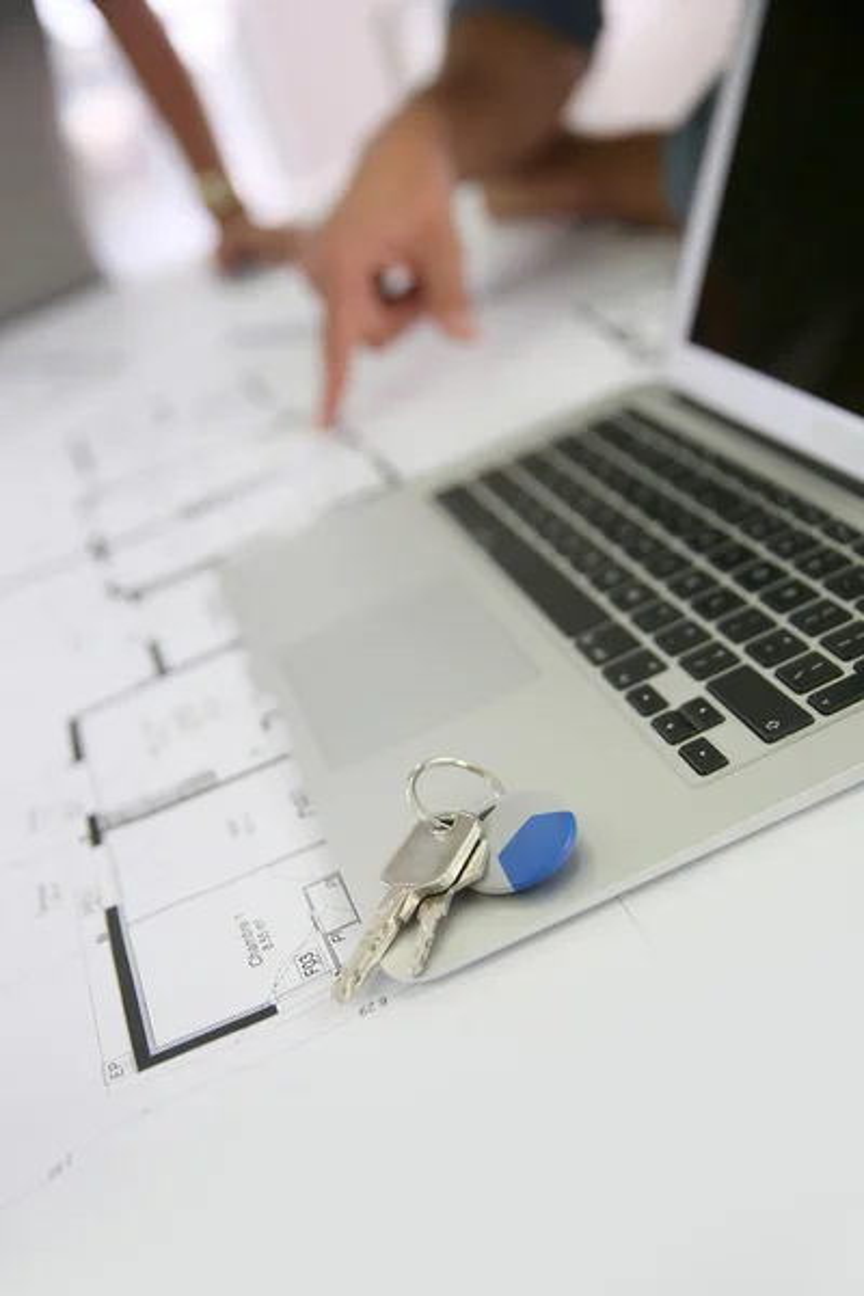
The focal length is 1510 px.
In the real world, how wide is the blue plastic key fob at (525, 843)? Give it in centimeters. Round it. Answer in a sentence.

A gripper closing on the blue plastic key fob at (525, 843) needs an opening of about 3 cm.

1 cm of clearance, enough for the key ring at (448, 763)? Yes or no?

no

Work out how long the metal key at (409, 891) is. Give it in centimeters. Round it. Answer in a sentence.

A ruler laid along the metal key at (409, 891) would read about 6 cm.

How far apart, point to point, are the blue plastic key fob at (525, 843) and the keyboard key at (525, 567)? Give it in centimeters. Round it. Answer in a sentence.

Taking depth into account, the blue plastic key fob at (525, 843) and the keyboard key at (525, 567) are 15 cm apart.

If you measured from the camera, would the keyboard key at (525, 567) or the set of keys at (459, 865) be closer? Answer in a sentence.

When the keyboard key at (525, 567) and the set of keys at (459, 865) are compared by distance to the camera, the closer is the set of keys.

